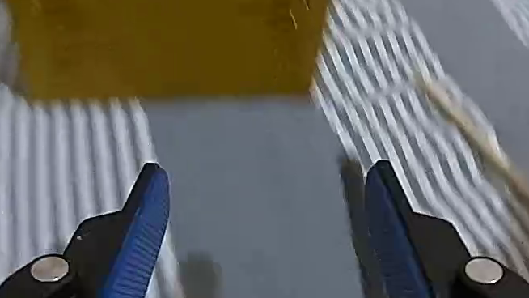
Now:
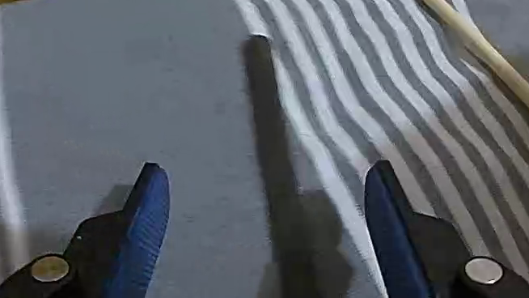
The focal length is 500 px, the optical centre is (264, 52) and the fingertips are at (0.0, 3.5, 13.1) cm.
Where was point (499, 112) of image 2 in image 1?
[518, 218]
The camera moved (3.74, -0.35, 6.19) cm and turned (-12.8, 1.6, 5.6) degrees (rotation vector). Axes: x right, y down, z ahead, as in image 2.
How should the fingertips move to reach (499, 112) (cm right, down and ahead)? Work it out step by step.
Same point in image 1: (518, 218)
Lens distortion: too large to triangulate
Depth: about 16.0 cm
Right of the camera: about 8.2 cm
Down from the camera: about 2.1 cm
Offset = (right, down, depth) - fingertips = (8.2, 2.1, 16.0) - (0.0, 3.5, 13.1) = (8.2, -1.4, 2.9) cm
Would closing now pinch that exact spot? no
